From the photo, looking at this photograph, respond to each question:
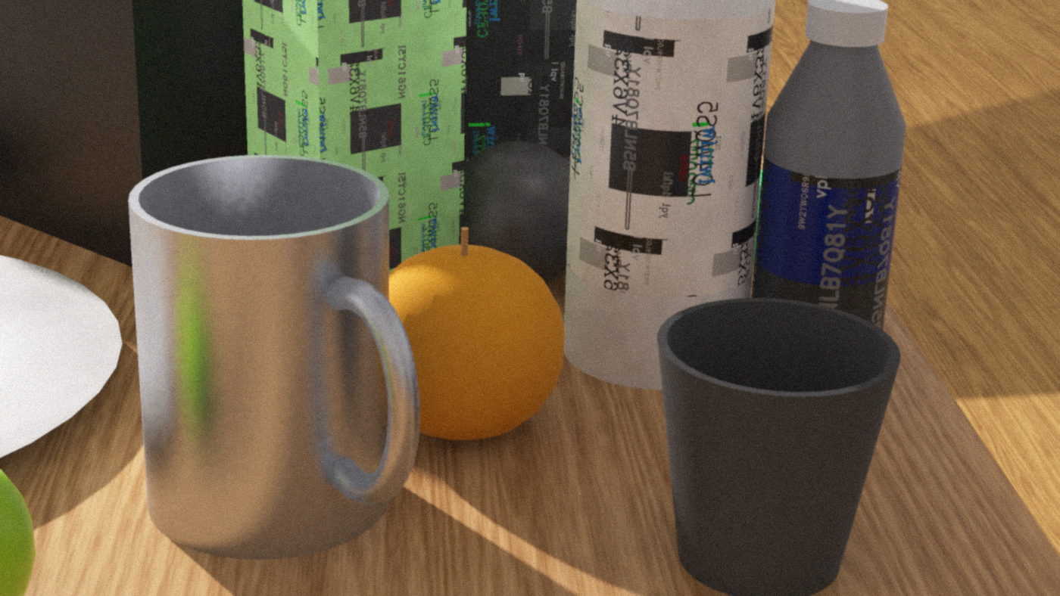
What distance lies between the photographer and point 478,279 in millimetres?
621

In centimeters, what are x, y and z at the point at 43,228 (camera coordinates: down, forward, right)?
(-3.3, 83.9, -23.3)

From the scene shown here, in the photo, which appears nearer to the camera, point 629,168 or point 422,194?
point 629,168

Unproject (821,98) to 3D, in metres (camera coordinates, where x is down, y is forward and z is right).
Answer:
(-0.075, 0.662, 0.110)

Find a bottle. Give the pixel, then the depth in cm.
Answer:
[832, 168], 66.3 cm

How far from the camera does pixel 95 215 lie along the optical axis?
2.653 ft

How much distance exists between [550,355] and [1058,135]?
10.595ft

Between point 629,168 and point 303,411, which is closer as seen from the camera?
point 303,411

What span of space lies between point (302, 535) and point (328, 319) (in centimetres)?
7.5

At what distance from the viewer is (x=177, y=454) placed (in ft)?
1.846

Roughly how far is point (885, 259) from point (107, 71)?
13.68 inches

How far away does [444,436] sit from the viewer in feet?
2.085

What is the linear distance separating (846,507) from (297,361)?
0.177m

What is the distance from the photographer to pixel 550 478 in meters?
0.626

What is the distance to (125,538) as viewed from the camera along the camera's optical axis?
57.9 cm

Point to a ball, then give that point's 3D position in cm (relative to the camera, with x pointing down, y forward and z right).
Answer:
(519, 204), at (-4.0, 74.9, -0.4)

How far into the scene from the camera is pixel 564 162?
0.771 m

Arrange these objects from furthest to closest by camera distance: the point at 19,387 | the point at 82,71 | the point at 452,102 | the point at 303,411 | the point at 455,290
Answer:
the point at 82,71
the point at 452,102
the point at 19,387
the point at 455,290
the point at 303,411

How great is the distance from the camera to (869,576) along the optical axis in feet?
1.871
